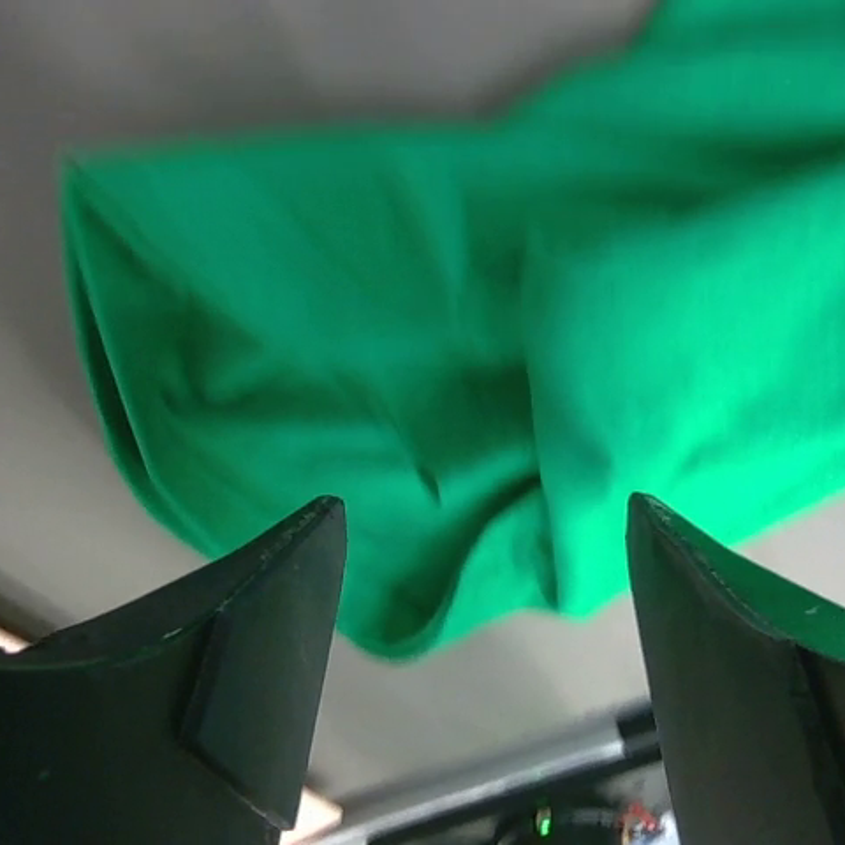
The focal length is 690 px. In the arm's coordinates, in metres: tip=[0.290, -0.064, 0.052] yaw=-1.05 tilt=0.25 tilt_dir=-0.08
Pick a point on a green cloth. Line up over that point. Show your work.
Green cloth: pixel (719, 280)
Going straight down, the gripper lands at: (466, 424)
Offset right in the picture: about 0.050 m
Offset up in the picture: about 0.044 m
Picture right, in the arm's axes = (cos(yaw), sin(yaw)) = (cos(-1.05), sin(-1.05)) = (0.498, -0.867)
Picture up, in the arm's axes = (-sin(yaw), cos(yaw)) = (0.867, 0.498)
Move = offset right * picture right + offset up * picture up = 0.050 * (0.498, -0.867) + 0.044 * (0.867, 0.498) = (0.063, -0.021) m
Target = tip + move = (0.290, -0.064) + (0.063, -0.021) = (0.353, -0.085) m
Distance to move = sqrt(0.063^2 + (-0.021)^2) = 0.066 m
Lined up already (within 0.02 m)? 0.066 >= 0.02, so no
